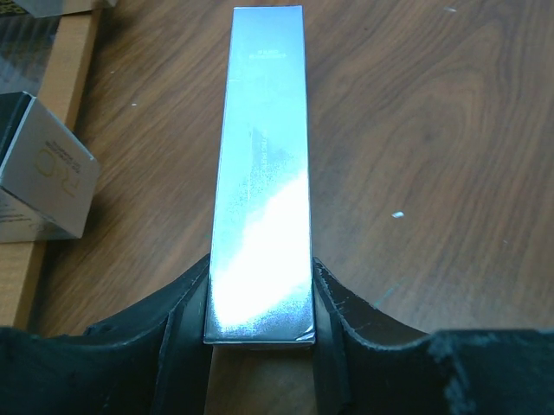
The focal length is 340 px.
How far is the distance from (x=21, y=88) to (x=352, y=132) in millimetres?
220

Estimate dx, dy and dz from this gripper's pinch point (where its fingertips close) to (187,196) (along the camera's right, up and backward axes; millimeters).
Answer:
(-44, 32, -35)

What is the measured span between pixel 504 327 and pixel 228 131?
14.6 cm

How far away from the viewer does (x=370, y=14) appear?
0.23 m

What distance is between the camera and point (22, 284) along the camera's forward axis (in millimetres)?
144

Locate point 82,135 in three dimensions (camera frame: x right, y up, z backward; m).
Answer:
(-0.124, 0.047, -0.208)

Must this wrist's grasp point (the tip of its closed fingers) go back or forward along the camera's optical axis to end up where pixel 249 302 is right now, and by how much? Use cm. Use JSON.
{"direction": "back", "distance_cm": 3.3}

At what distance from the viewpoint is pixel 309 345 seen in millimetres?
72

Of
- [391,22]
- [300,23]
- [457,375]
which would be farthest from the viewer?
[391,22]

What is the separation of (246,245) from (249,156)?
0.127ft

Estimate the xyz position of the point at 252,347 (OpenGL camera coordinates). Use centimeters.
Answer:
(-1.1, -5.0, -12.1)

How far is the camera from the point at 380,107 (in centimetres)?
19.9

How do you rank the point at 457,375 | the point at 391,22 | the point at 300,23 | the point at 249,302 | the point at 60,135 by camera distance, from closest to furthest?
the point at 457,375 < the point at 249,302 < the point at 60,135 < the point at 300,23 < the point at 391,22

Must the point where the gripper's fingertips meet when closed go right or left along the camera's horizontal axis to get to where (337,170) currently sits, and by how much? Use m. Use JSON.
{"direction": "right", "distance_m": 0.038}

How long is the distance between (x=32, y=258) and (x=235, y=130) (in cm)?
10.8

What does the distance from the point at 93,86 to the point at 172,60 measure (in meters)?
0.06

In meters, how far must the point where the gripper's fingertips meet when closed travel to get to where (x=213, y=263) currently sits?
0.03

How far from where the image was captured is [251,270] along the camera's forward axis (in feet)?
0.39

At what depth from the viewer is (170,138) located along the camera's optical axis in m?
0.20

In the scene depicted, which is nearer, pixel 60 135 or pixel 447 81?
pixel 60 135

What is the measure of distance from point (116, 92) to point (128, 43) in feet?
0.15

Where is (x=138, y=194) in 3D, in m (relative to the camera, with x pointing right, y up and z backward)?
(-0.080, 0.009, -0.186)

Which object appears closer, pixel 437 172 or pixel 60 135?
pixel 60 135

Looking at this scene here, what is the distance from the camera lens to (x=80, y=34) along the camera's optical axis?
8.39 inches

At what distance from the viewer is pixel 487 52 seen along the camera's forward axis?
21.1cm

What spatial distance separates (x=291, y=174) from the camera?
13.6 cm

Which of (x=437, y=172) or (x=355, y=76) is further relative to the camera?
(x=355, y=76)
